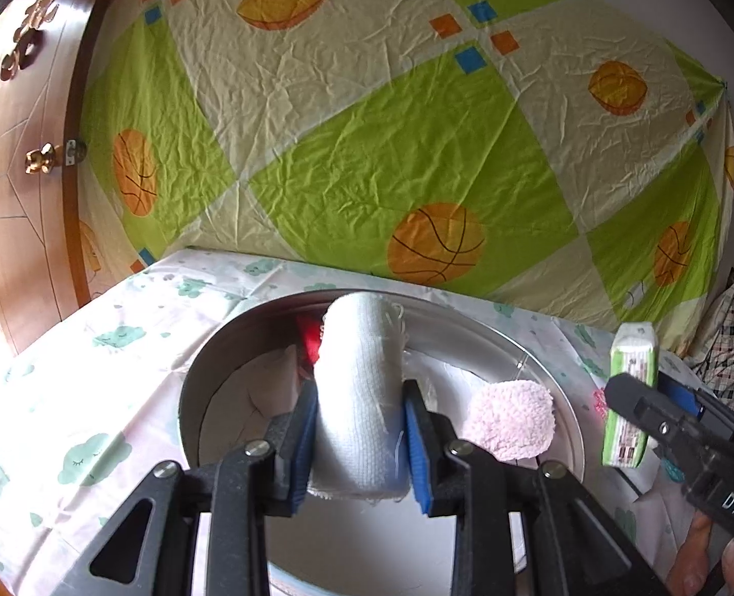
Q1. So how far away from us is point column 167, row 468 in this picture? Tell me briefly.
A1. Around 0.061 m.

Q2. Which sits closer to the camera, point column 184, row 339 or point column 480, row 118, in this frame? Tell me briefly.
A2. It looks like point column 184, row 339 is nearer.

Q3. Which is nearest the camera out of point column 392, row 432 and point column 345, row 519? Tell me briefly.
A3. Point column 392, row 432 is closer to the camera.

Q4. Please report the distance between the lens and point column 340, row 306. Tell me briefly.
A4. I'd say 0.125 m.

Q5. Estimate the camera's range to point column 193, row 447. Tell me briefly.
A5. 0.141 m, roughly.

